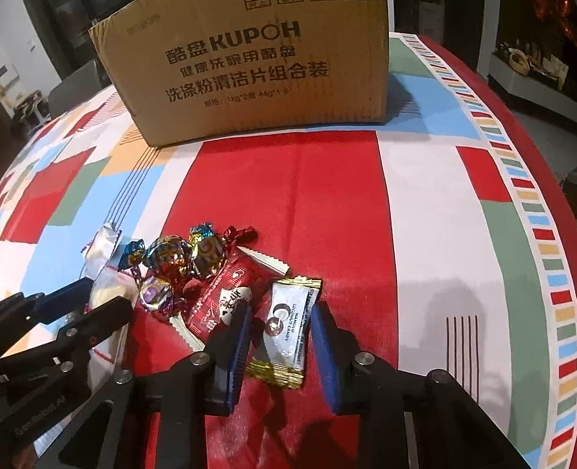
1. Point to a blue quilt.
not found
2. Okay, the spot at (291,120) versus the spot at (476,325): which one's closer to the camera?
spot at (476,325)
3. Point to a red packet, then give the depth in centimetres.
(221,293), 12 cm
4. Report the depth value at the foil-wrapped candies at (175,265). Use centimetres. A rough figure will do. Just the number.
14
